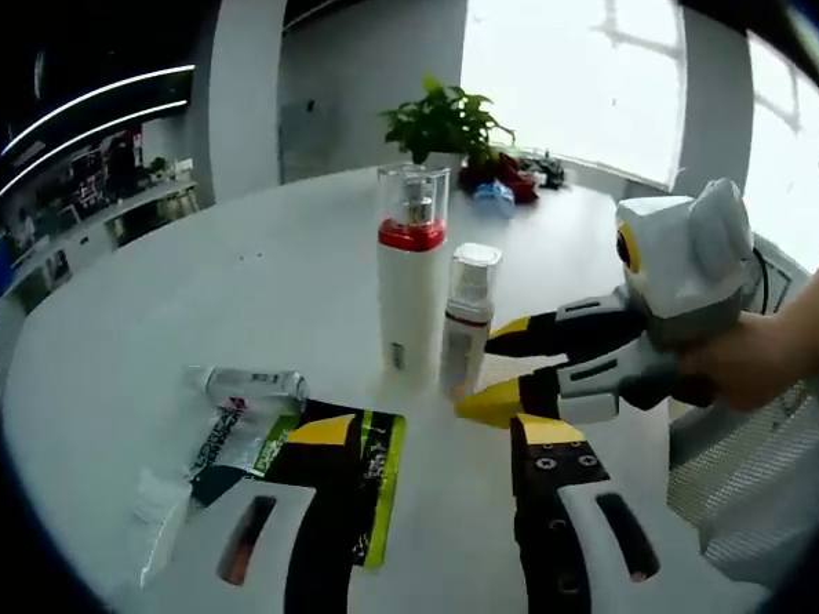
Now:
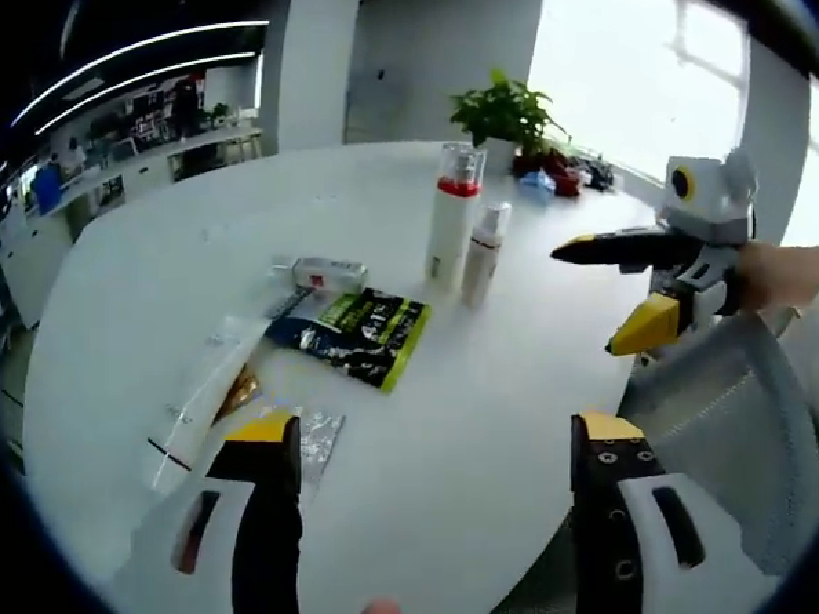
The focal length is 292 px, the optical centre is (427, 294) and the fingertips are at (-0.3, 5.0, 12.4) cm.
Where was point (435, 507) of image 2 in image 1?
out of view
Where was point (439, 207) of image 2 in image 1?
[388, 271]
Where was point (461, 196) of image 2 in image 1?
[418, 251]
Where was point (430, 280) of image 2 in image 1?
[395, 372]
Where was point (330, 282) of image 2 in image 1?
[256, 403]
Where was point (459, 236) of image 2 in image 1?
[426, 308]
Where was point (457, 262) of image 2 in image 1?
[429, 346]
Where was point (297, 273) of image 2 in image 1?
[213, 395]
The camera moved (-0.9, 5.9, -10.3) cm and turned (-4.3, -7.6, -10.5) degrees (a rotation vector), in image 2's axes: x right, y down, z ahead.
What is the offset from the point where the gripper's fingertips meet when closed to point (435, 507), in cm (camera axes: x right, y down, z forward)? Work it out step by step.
In image 1: out of view, so can't triangulate
Depth ≈ 15.7 cm
Right of the camera ≈ 0.5 cm
Down from the camera ≈ 14.2 cm
Offset = (right, down, depth) − fingertips = (0.5, 14.2, 15.7) − (-0.3, 5.0, 12.4) = (0.8, 9.2, 3.3) cm
Between the fingers? no
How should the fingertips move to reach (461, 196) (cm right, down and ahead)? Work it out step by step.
In image 1: (418, 251)
Lens distortion: too large to triangulate
Depth ≈ 27.4 cm
Right of the camera ≈ 3.3 cm
Down from the camera ≈ -9.6 cm
Offset = (right, down, depth) − fingertips = (3.3, -9.6, 27.4) − (-0.3, 5.0, 12.4) = (3.6, -14.6, 15.0) cm
Between the fingers? no
